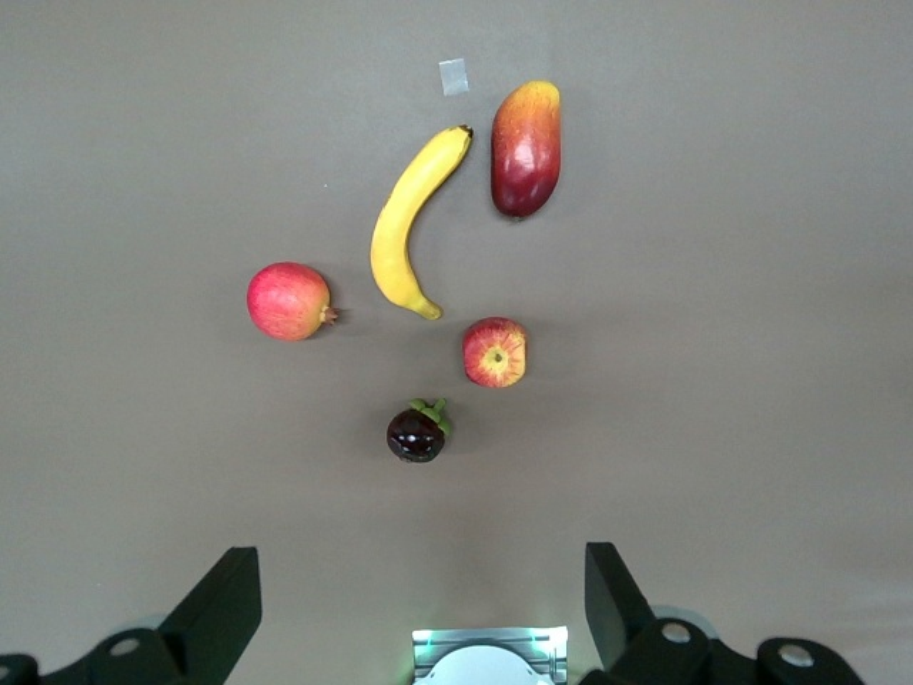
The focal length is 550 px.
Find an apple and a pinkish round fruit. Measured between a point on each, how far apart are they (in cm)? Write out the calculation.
Apple: at (495, 338), depth ≈ 53.3 cm
Pinkish round fruit: at (287, 293), depth ≈ 51.7 cm
Gap in the image plane ≈ 20.0 cm
Depth gap = 53.3 − 51.7 = 1.6 cm
Distance = √(gap in the image plane² + depth gap²) = √(20.0² + 1.6²) = 20.1 cm
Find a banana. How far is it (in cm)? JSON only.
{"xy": [445, 150], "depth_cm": 50.7}
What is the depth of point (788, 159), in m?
0.535
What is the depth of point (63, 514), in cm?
66.4
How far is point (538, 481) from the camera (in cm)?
63.9
